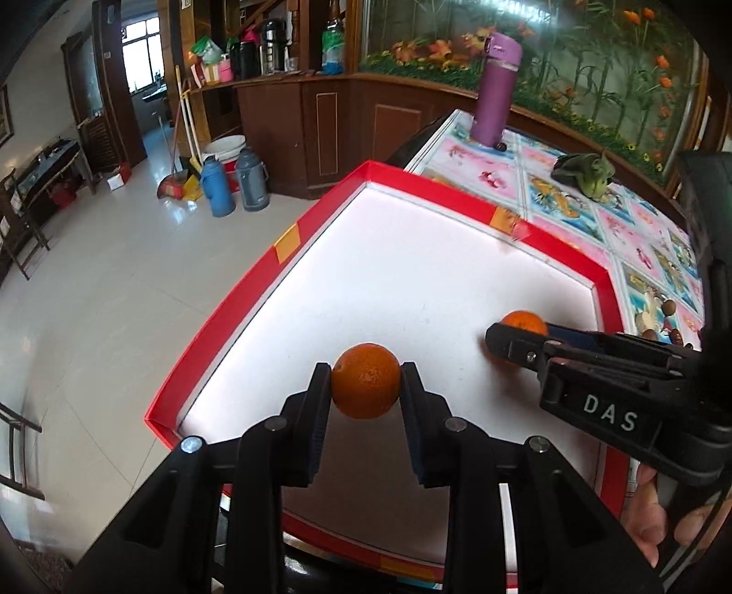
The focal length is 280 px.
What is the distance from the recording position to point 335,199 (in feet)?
0.662

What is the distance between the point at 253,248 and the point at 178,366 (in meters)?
1.245

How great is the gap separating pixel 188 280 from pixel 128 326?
1.213 feet

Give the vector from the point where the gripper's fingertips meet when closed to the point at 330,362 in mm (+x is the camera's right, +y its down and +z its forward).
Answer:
(-17, -3, 15)

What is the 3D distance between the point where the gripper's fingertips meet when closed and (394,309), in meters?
0.053

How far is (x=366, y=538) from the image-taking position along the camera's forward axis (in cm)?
9.4

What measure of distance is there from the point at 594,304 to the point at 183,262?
1.484 m

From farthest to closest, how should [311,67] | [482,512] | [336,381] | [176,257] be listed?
[176,257]
[311,67]
[336,381]
[482,512]

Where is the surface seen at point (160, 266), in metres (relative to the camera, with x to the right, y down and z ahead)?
(-1.036, -0.180, 1.160)

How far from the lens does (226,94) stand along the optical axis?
4.259 feet

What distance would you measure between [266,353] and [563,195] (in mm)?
442

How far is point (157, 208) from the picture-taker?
1.481 metres

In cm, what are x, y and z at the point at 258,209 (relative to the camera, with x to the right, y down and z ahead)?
(-57.5, -50.6, 142.0)

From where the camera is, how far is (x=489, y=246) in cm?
21.8

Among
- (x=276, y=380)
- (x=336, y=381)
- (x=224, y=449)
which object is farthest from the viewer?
(x=276, y=380)

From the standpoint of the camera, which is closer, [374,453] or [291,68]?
[374,453]

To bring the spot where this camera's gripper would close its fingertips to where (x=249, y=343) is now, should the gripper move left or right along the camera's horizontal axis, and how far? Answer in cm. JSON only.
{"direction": "left", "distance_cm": 6.3}

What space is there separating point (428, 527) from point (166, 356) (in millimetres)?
1117

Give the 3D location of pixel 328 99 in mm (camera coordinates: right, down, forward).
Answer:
(-163, -945, 1063)

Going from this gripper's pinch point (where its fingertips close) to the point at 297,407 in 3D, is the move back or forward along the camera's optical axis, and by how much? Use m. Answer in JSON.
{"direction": "back", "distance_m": 0.043}

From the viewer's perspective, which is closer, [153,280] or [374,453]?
[374,453]

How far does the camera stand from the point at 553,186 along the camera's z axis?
33.8cm

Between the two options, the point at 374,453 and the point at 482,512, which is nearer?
the point at 482,512

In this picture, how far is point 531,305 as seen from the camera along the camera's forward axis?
183 mm

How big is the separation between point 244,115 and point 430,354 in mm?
1576

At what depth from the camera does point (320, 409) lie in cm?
8.9

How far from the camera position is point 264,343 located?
5.83 inches
